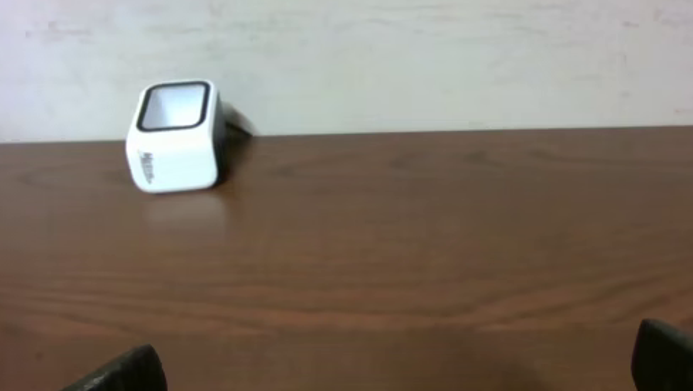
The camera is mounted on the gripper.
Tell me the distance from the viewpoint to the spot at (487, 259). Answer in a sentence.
The z-distance from the camera to the spot at (487, 259) is 0.370 meters.
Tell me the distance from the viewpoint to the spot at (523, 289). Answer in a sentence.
The z-distance from the camera to the spot at (523, 289) is 0.337 meters.
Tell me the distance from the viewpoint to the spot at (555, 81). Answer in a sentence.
The z-distance from the camera to the spot at (555, 81) is 0.563 meters.
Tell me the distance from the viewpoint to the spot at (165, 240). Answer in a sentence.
The z-distance from the camera to the spot at (165, 240) is 0.432 meters.
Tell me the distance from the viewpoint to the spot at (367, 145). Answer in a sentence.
The z-distance from the camera to the spot at (367, 145) is 0.584 meters.
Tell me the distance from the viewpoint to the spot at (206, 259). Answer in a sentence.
The z-distance from the camera to the spot at (206, 259) is 0.403 meters.
